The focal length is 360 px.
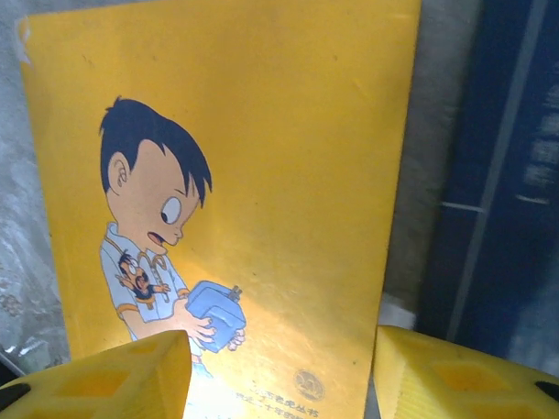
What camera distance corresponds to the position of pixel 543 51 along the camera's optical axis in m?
0.069

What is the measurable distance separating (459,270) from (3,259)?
0.238 meters

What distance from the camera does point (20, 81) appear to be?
0.156 m

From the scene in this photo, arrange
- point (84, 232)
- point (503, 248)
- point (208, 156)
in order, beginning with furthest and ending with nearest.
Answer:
point (84, 232)
point (208, 156)
point (503, 248)

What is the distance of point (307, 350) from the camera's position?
105 mm

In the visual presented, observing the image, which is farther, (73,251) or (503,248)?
(73,251)

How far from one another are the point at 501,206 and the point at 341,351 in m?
0.056

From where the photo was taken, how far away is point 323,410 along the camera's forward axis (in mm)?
110

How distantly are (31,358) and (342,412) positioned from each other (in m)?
0.215

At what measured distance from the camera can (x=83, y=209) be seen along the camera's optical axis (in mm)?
138

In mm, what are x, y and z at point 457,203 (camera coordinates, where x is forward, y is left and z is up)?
(85, -42, 2)

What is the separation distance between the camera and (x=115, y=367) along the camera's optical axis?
71mm

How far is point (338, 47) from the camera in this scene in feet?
0.259

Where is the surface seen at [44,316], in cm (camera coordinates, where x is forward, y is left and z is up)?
(20.2, 13.5, -6.2)

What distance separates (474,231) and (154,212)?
3.71 inches

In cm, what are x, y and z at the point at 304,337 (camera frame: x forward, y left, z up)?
(10.4, -0.7, -3.7)

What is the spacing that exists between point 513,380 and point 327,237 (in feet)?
0.156

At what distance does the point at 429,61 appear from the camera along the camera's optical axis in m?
0.082

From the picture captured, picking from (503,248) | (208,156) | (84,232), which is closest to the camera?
(503,248)

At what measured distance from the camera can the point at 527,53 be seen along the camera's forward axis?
0.230ft

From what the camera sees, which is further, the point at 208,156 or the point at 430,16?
the point at 208,156

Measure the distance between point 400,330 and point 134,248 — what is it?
94 mm

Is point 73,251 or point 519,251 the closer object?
point 519,251
